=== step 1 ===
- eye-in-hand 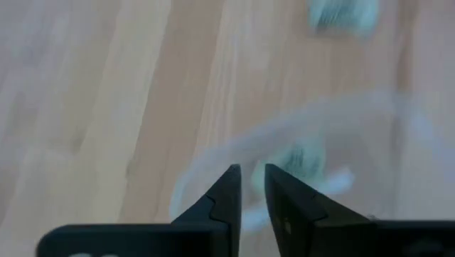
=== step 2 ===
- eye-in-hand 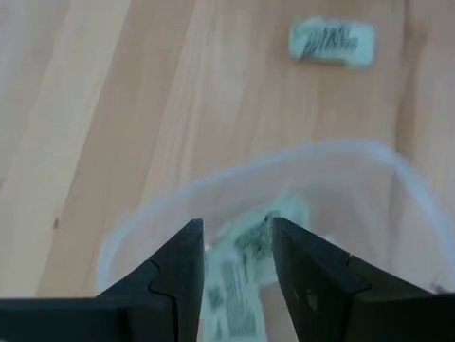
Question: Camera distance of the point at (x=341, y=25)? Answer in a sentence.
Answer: The range from the camera to the point at (x=341, y=25) is 201 millimeters.

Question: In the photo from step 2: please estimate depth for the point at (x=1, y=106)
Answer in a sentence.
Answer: The range from the camera to the point at (x=1, y=106) is 204 millimeters.

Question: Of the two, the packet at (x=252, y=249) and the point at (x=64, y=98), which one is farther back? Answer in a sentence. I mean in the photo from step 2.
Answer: Checking the packet at (x=252, y=249) against the point at (x=64, y=98), the farther from the camera turns out to be the point at (x=64, y=98).

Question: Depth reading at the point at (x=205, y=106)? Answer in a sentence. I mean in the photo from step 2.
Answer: The camera sees the point at (x=205, y=106) at a depth of 197 millimeters.

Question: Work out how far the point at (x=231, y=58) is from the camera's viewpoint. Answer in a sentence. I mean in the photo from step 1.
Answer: From the lens, the point at (x=231, y=58) is about 188 millimeters away.

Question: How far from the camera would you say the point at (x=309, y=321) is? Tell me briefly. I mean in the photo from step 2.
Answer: The depth of the point at (x=309, y=321) is 78 millimeters.

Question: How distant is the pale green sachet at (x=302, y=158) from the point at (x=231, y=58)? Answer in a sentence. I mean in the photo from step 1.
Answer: A straight line from the point at (x=231, y=58) to the pale green sachet at (x=302, y=158) would be 97 millimeters long.

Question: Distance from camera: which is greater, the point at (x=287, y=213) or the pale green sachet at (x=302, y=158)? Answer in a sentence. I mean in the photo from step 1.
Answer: When the point at (x=287, y=213) and the pale green sachet at (x=302, y=158) are compared by camera distance, the farther is the pale green sachet at (x=302, y=158).

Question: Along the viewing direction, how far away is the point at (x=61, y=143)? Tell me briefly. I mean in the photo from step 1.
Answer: The point at (x=61, y=143) sits 189 millimeters from the camera.

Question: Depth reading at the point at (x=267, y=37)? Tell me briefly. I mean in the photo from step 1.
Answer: The camera depth at the point at (x=267, y=37) is 188 millimeters.

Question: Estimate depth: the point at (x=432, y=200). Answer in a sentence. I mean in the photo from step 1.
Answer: The distance between the lens and the point at (x=432, y=200) is 153 millimeters.

